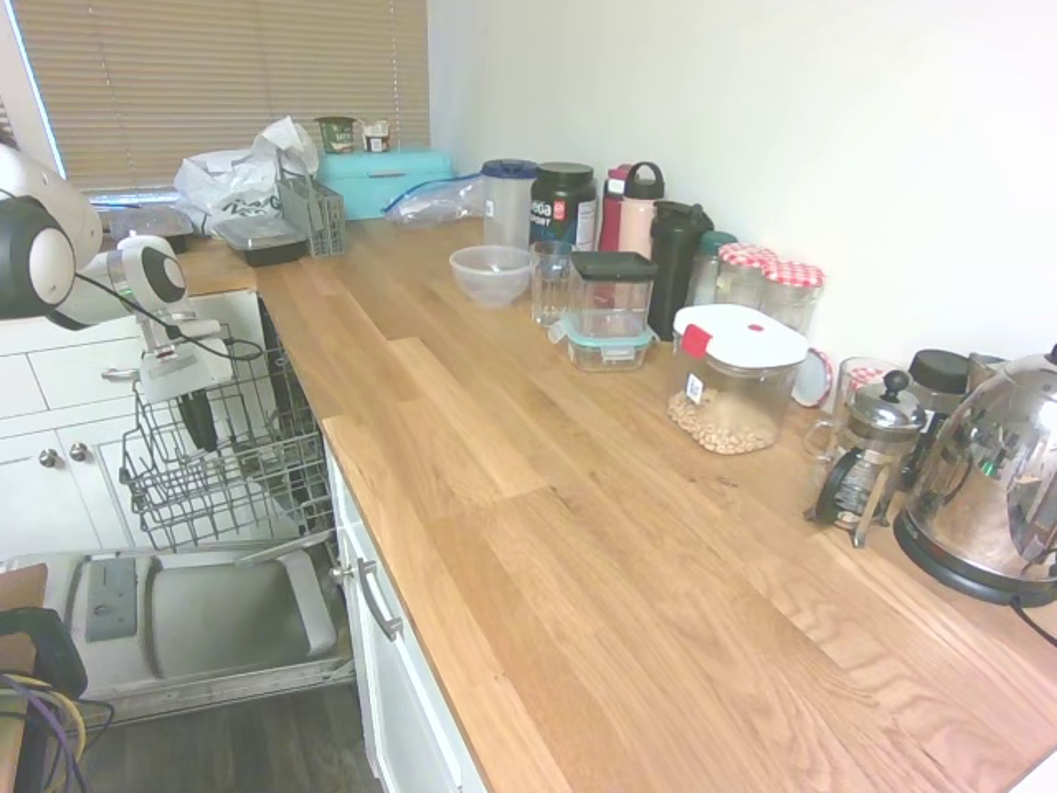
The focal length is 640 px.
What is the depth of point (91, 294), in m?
0.903
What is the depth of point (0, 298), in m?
0.546
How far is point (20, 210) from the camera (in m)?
0.557
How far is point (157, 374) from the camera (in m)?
1.062
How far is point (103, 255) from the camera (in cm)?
92.1
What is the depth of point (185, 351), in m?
1.000
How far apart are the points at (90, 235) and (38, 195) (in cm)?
8.7
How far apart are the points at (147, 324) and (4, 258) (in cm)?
49.3
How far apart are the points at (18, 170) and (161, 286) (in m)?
0.323
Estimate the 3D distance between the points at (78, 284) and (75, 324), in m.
0.063
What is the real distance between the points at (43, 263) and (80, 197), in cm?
19.5
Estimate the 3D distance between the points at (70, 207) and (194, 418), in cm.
43.4
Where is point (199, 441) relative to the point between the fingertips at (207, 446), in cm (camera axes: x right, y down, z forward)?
-1.0, -0.9, -0.7
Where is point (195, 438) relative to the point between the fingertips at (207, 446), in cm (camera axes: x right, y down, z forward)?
-1.5, -1.4, -0.8
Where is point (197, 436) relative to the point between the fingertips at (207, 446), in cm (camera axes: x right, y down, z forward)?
-1.2, -1.7, -0.8
